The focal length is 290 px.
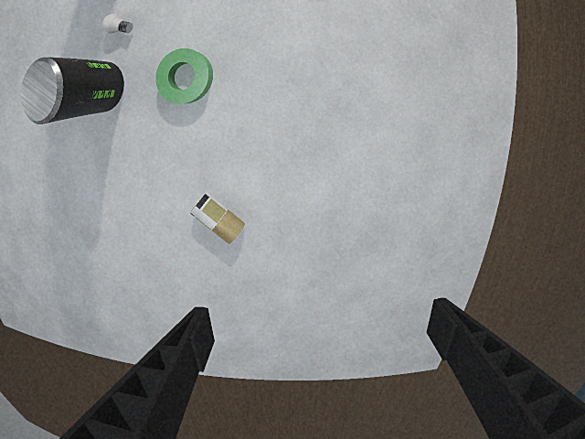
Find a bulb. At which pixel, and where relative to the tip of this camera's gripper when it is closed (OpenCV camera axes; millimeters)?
(116, 24), offset (-218, -270, 134)

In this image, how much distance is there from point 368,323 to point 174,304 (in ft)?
1.023

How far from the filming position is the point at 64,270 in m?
0.406

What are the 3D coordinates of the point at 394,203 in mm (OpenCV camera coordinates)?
(130, -20, 357)

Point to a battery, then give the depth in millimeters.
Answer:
(218,218), 332 millimeters

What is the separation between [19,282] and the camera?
0.426 meters

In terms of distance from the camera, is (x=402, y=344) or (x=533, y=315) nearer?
(x=402, y=344)

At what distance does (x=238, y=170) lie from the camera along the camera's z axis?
13.41 inches

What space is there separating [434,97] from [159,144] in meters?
0.339

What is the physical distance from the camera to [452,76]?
0.290 meters

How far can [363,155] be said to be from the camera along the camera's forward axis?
1.093 feet

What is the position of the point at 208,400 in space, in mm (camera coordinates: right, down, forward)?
(-593, 1280, 1745)

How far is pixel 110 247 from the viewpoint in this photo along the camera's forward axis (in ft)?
1.263

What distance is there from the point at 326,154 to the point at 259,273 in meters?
0.186

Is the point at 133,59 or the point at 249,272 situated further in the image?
the point at 249,272

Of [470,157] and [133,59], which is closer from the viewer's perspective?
[133,59]

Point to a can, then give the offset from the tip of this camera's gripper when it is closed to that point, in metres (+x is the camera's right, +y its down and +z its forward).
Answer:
(69, 89), offset (-0.219, -0.163, 0.086)

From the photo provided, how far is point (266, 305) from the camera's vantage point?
42.2cm

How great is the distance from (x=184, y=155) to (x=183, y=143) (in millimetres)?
16

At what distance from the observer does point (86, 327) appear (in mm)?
462
